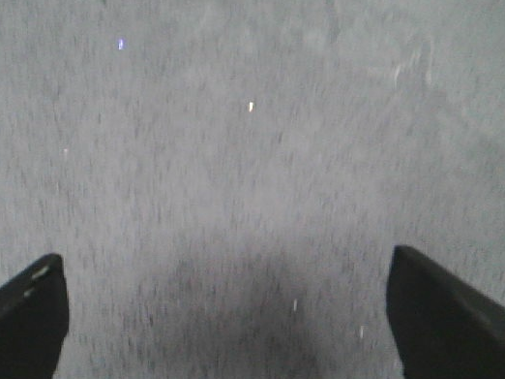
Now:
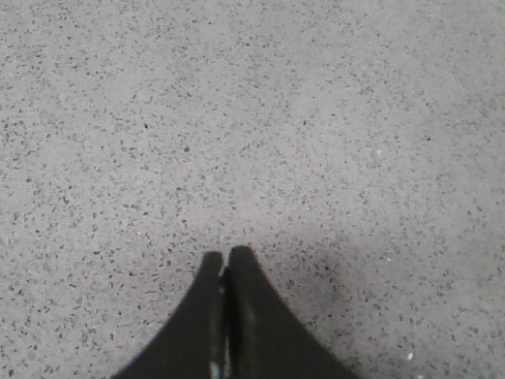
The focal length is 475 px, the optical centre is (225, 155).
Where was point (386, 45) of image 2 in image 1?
[363, 217]
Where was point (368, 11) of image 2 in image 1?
[346, 182]
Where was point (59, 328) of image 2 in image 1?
out of view
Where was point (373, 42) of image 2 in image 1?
[352, 215]
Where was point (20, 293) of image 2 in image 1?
out of view
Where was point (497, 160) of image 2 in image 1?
hidden
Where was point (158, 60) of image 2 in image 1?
[161, 251]
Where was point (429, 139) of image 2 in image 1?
hidden
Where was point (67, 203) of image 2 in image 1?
out of view
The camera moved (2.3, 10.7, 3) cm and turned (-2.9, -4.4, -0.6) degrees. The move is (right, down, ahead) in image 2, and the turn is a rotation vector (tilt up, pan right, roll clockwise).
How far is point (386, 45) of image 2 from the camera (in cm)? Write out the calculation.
In image 1: (363, 217)
Lens distortion: small
Corrected for the turn = (363, 217) rotated by (2.9, 4.4, 0.6) degrees = (402, 196)
Disparity in y = 196 - 45 = 151 px
Pixels from centre = 196 - 155 = 41 px
Depth = (focal length × move down - pixels from centre × move ahead) / disparity = (475 × 10.7 - 41 × 3) / 151 = (5082.5 - 123) / 151 = 4959.5 / 151 = 32.8 cm
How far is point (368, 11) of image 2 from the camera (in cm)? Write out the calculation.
In image 1: (346, 182)
Lens distortion: small
Corrected for the turn = (346, 182) rotated by (2.9, 4.4, 0.6) degrees = (385, 160)
Disparity in y = 160 - 11 = 149 px
Pixels from centre = 160 - 155 = 5 px
Depth = (focal length × move down - pixels from centre × move ahead) / disparity = (475 × 10.7 - 5 × 3) / 149 = (5082.5 - 15) / 149 = 5067.5 / 149 = 34.0 cm
